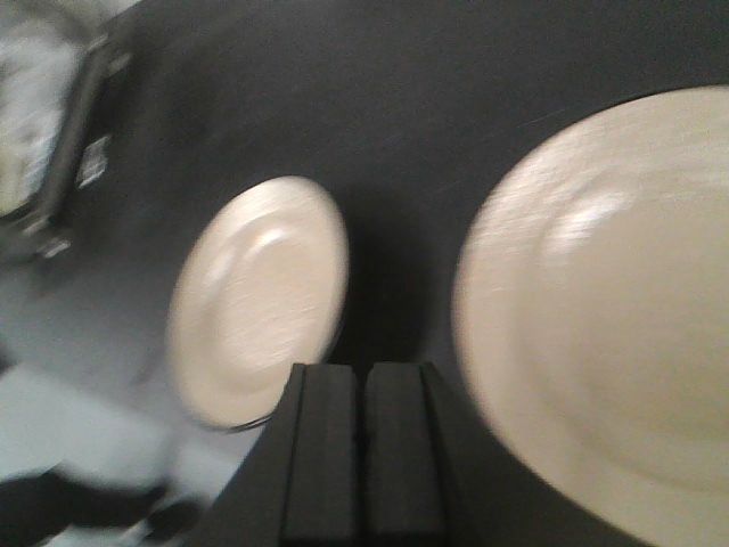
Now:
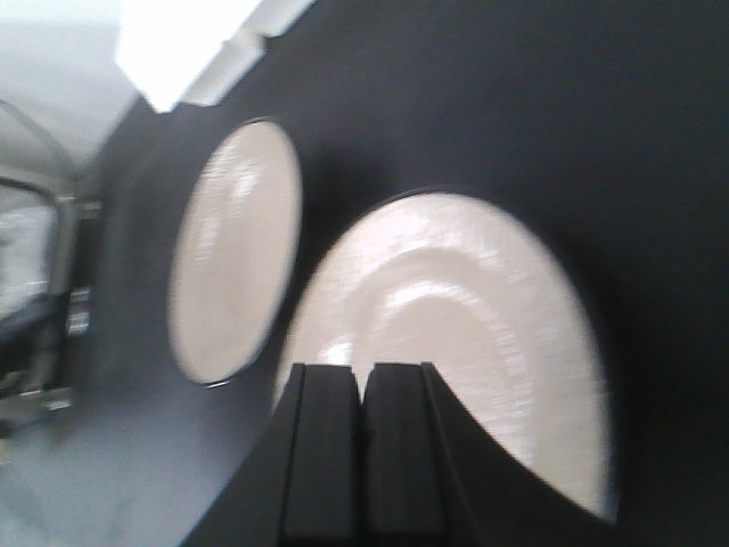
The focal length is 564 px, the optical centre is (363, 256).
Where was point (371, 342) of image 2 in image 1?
[586, 245]
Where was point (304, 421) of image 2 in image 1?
on the gripper
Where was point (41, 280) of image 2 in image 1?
[56, 124]
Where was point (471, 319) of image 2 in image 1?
out of view
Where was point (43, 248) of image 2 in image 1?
[66, 91]
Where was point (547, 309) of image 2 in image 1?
out of view
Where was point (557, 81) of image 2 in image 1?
out of view
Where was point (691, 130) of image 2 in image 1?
out of view
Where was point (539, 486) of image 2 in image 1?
on the gripper
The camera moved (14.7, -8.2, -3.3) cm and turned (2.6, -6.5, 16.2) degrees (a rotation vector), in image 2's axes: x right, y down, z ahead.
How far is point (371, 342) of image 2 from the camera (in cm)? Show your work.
In image 1: (586, 245)
Lens distortion: small
Without the rotation = (586, 245) rotated by (-2.6, 6.5, -16.2) degrees = (653, 196)
Parallax in x = 653 − 371 = 282 px
Pixels from centre = 653 − 363 = 290 px
Depth = (focal length × move right − pixels from centre × move ahead) ÷ parallax = (564 × 14.7 − 290 × (-3.3)) ÷ 282 = (8290.8 − (-957)) ÷ 282 = 9247.8 ÷ 282 = 32.8 cm
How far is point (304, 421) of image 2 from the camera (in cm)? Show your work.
In image 1: it moves with the camera, so can't triangulate
Depth by eye ≈ 9.1 cm
